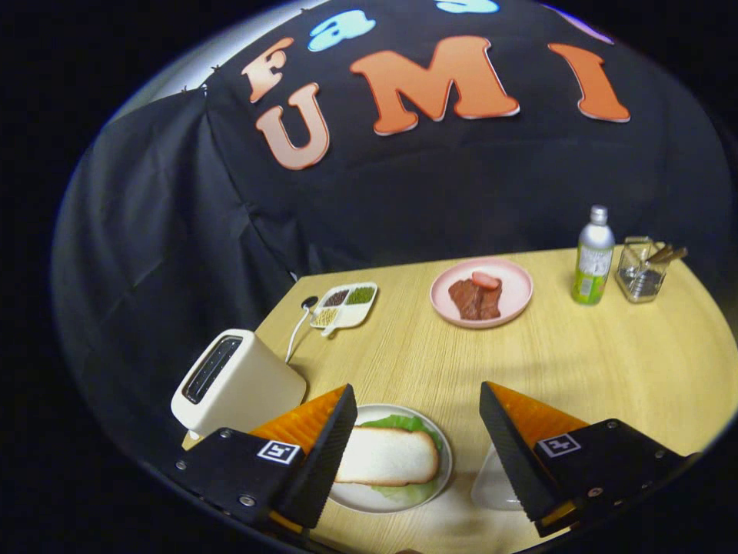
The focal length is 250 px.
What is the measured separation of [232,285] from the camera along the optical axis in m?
0.97

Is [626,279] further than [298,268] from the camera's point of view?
No

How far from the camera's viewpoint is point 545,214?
49.9 centimetres

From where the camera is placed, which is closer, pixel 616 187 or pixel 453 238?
pixel 616 187

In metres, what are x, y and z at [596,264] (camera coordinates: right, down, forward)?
(0.341, -0.028, 0.267)

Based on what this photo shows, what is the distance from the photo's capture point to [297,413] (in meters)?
0.11

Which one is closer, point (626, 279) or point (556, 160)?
point (626, 279)

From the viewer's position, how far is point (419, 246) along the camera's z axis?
769mm

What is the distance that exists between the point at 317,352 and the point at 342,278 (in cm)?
32.0

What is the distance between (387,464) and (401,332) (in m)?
0.29

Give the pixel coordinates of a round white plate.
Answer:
[377, 499]

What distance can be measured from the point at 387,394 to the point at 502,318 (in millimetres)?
231

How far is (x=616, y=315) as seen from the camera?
268 millimetres

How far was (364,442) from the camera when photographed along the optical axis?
0.874ft

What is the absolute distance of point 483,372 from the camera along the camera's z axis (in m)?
0.32

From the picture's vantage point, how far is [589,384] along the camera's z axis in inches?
8.36

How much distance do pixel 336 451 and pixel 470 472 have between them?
24.0 centimetres

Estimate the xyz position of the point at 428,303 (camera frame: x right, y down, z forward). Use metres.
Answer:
(0.124, 0.064, 0.516)
